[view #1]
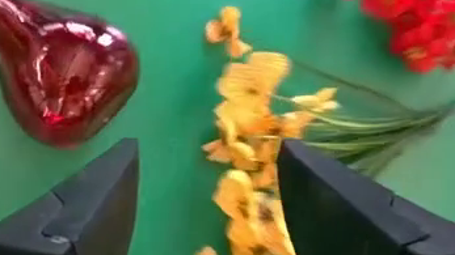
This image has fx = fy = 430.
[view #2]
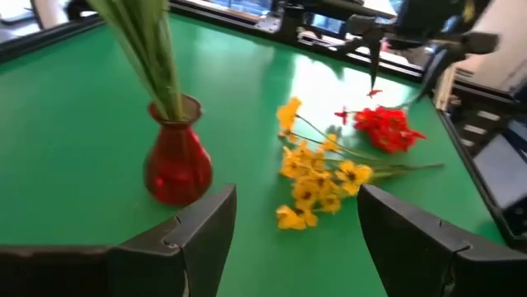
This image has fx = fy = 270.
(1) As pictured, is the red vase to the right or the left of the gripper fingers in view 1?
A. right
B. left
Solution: B
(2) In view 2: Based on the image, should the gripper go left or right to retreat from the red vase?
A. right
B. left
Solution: A
